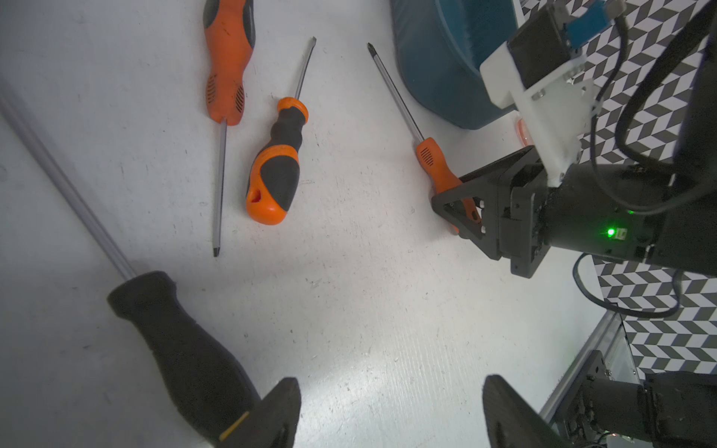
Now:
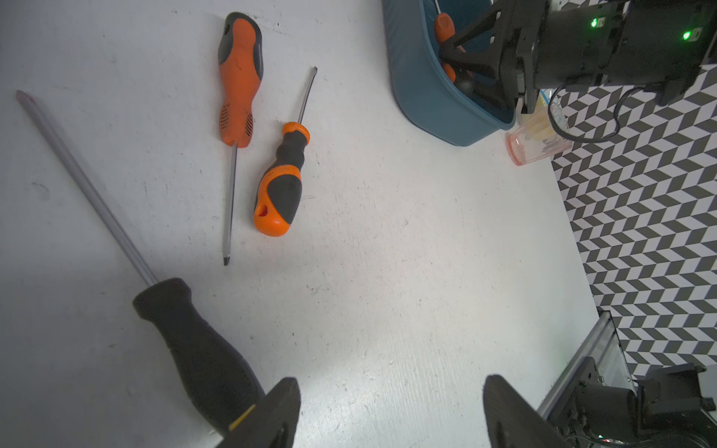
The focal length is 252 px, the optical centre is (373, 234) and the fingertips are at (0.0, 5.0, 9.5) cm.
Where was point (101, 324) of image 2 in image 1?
[73, 323]
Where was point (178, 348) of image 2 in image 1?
[160, 350]
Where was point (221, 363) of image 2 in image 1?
[209, 366]
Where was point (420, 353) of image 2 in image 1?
[427, 349]
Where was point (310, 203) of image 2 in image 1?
[309, 189]
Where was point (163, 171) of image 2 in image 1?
[142, 150]
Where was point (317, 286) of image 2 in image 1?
[318, 279]
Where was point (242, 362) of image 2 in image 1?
[234, 363]
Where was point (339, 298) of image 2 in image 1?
[341, 292]
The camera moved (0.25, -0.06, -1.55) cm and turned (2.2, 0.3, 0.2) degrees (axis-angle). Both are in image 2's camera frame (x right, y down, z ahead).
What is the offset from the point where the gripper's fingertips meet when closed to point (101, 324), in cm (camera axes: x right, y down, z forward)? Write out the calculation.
Match in image 1: (73, 323)
Lens distortion: small
Without the rotation = (73, 323) rotated by (-2.2, -0.3, -0.2) degrees = (66, 336)
Parallax in x = 66 - 101 = -35 px
Pixels from centre = 66 - 373 = -307 px
Depth = (focal length * move right - pixels from centre * move ahead) / parallax = (252 * 0.25 - (-307) * (-1.55)) / (-35) = (63 - 475.85) / (-35) = -412.85 / (-35) = 11.8 cm
Right of the camera: about -12.9 cm
Down from the camera: about 3.9 cm
From the fingertips = (right, down, depth) - fingertips = (-12.9, 3.9, 11.8) - (0.0, 5.0, 9.5) = (-12.9, -1.1, 2.3) cm
Between the fingers? no
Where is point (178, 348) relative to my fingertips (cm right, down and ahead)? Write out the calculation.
Match in image 1: (160, 350)
Lens distortion: small
Without the rotation = (160, 350) rotated by (-2.2, -0.3, -0.2) degrees = (154, 363)
Parallax in x = 154 - 178 = -24 px
Pixels from centre = 154 - 373 = -219 px
Depth = (focal length * move right - pixels from centre * move ahead) / parallax = (252 * 0.25 - (-219) * (-1.55)) / (-24) = (63 - 339.45) / (-24) = -276.45 / (-24) = 11.5 cm
Right of the camera: about -9.0 cm
Down from the camera: about 4.9 cm
From the fingertips = (right, down, depth) - fingertips = (-9.0, 4.9, 11.5) - (0.0, 5.0, 9.5) = (-9.0, -0.1, 2.0) cm
Between the fingers? no
